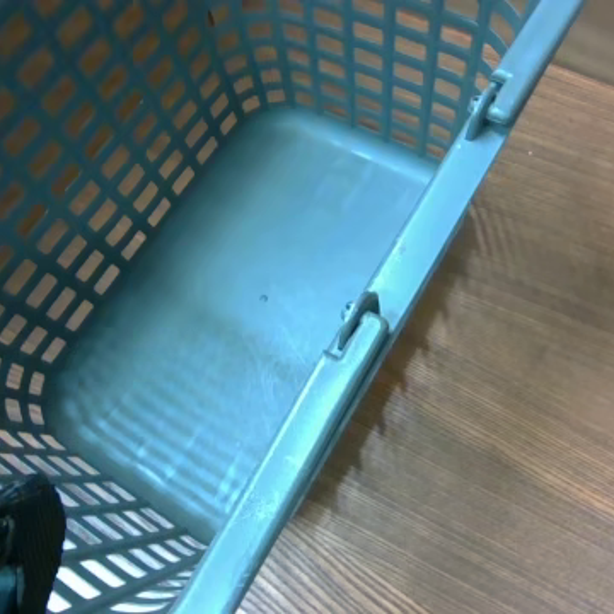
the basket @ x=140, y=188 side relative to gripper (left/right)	Left
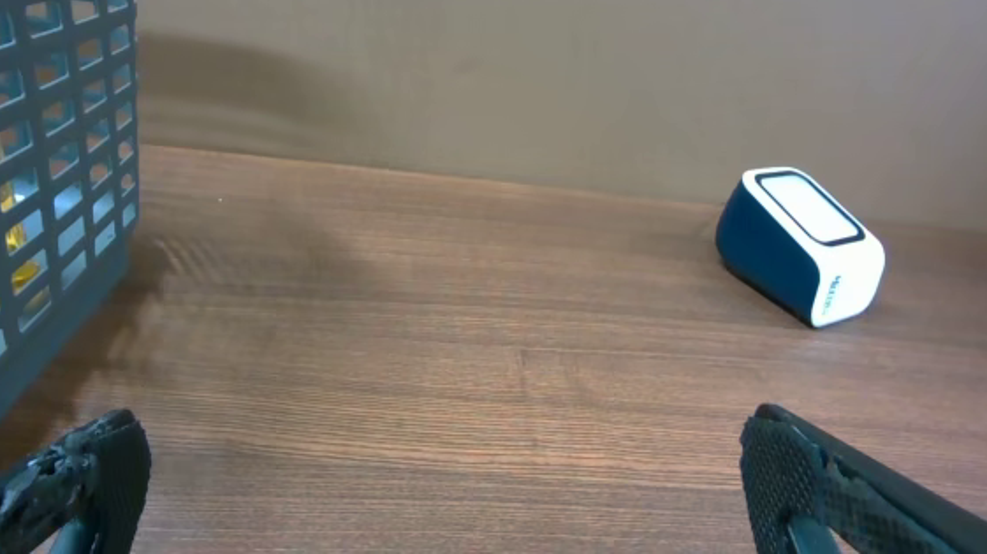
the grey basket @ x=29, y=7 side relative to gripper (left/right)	Left
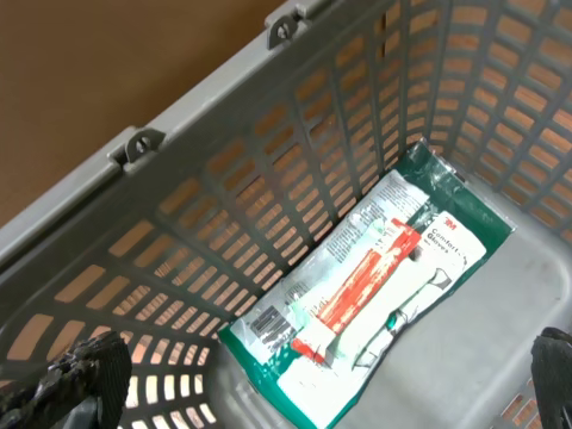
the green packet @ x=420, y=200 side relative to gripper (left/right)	Right
